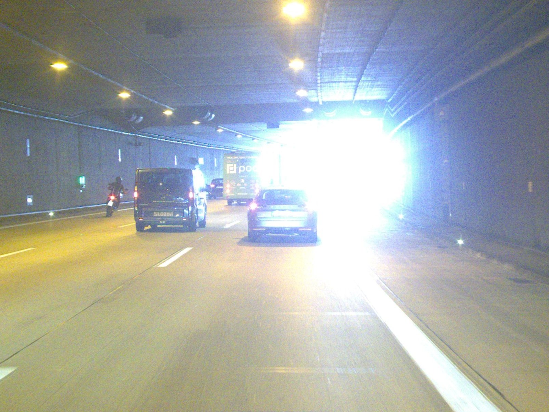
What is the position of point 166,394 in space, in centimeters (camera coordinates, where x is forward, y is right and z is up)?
(851, -78, -135)

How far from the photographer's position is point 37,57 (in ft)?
105

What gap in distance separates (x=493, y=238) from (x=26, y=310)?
1685 centimetres

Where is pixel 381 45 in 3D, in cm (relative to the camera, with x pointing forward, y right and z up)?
(3205, 292, 435)

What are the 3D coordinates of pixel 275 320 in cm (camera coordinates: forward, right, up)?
(1313, 1, -127)

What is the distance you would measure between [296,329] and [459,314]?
252 centimetres

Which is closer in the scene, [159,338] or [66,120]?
[159,338]

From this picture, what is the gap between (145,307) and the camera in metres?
14.3

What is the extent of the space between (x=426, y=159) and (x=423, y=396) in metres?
42.3

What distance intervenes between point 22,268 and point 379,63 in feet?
62.5

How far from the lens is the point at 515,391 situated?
28.2ft

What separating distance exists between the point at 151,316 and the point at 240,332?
5.83 feet

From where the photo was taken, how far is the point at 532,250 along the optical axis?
23840mm

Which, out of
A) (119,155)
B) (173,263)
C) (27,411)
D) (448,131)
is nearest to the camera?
(27,411)

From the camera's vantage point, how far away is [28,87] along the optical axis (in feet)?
134

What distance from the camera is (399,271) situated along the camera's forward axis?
19989 millimetres

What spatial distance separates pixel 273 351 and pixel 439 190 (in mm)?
34554

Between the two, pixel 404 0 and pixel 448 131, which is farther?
pixel 448 131

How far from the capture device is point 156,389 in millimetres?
8747

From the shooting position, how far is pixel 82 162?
56.5 metres

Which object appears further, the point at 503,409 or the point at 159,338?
the point at 159,338

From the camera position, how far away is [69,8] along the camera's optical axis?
76.2 ft

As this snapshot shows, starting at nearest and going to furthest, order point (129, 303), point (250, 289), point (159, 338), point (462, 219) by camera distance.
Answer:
point (159, 338), point (129, 303), point (250, 289), point (462, 219)
